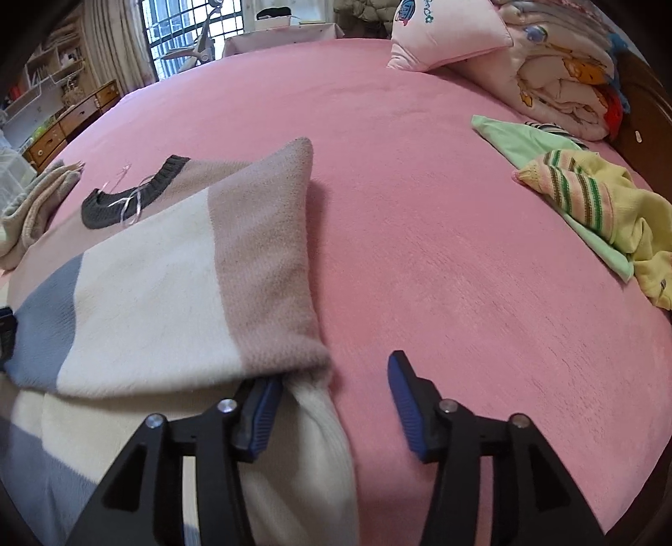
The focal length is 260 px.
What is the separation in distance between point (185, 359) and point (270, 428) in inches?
2.09

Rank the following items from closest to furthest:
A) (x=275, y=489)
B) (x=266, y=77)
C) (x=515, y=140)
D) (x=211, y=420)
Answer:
(x=211, y=420) < (x=275, y=489) < (x=515, y=140) < (x=266, y=77)

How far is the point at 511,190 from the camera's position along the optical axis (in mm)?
209

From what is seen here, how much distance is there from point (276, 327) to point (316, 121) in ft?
0.894

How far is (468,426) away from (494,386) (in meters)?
0.069

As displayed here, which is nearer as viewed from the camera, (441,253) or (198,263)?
(198,263)

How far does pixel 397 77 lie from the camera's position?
1.366ft

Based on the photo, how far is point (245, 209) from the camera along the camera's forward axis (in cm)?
14.5

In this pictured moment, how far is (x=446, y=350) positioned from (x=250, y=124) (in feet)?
1.077

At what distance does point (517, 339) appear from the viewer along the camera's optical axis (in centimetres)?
12.8

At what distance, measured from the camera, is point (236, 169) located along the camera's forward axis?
0.197 meters

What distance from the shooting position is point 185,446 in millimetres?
61

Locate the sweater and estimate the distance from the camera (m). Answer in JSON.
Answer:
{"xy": [167, 286], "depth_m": 0.128}

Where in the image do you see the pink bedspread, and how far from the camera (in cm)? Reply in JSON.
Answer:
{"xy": [420, 219], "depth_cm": 17.8}

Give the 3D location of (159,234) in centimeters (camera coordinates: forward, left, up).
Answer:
(14.9, 12.8, 4.0)

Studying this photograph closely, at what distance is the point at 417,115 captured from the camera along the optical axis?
29.2 centimetres

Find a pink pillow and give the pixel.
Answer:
[444, 33]

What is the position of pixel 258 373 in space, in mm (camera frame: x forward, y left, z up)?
(96, 32, -34)

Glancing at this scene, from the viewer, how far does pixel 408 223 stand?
0.576 ft

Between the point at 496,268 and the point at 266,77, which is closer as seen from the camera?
the point at 496,268
